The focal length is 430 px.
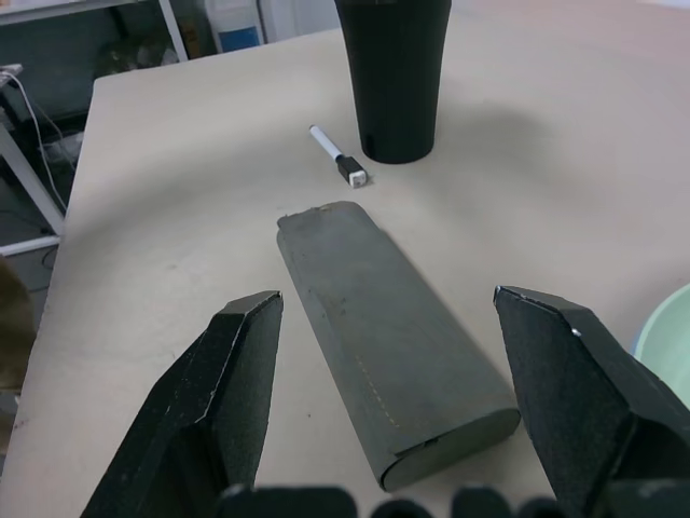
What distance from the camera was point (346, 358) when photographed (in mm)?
165

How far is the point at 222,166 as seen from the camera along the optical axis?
35.3 cm

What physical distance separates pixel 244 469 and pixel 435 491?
0.11 meters

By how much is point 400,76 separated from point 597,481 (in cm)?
26.5

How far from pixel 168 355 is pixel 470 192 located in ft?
0.69

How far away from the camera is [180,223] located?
0.30 m

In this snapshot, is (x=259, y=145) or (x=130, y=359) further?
(x=259, y=145)

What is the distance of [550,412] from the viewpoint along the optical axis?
0.251 ft

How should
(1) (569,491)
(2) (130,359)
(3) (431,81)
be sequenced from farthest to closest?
(3) (431,81), (2) (130,359), (1) (569,491)

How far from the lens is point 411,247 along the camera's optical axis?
0.25 meters

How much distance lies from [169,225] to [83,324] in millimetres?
91

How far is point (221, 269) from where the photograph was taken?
0.849ft

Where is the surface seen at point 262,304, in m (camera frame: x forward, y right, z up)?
(0.089, -0.016, -0.009)

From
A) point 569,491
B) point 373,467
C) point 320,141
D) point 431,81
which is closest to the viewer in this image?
point 569,491

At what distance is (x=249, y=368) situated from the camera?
2.98 inches

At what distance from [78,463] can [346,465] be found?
114mm

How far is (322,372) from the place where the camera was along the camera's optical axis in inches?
7.83

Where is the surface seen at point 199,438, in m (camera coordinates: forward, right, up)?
(0.060, -0.020, -0.026)

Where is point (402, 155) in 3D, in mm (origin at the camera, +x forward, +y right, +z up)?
(319, 47, 78)

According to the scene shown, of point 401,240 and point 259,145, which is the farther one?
point 259,145

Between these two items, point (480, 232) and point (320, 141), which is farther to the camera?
point (320, 141)

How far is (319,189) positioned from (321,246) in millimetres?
102

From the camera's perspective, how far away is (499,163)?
0.31 metres
